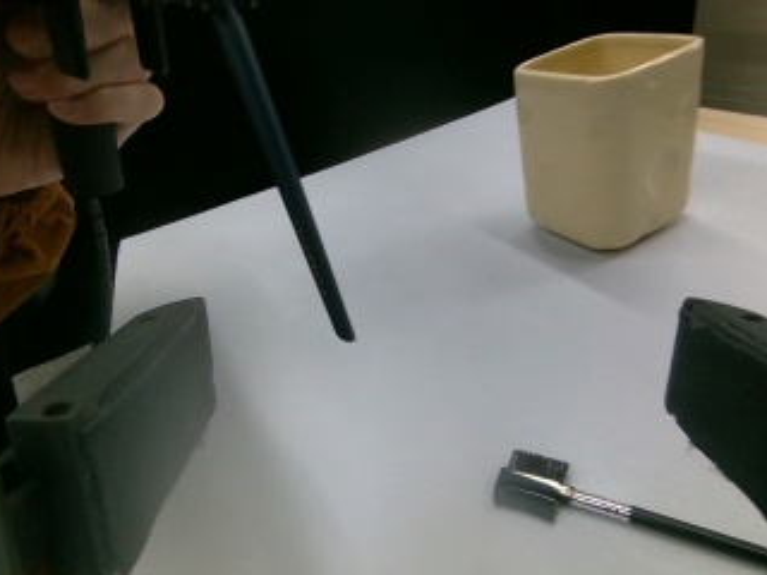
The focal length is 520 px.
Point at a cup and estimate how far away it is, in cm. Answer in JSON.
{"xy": [610, 89], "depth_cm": 26.4}
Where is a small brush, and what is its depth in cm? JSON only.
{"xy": [535, 492], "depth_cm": 20.1}
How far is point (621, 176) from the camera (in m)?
0.290
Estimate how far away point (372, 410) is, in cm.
26.1
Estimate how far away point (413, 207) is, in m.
0.446
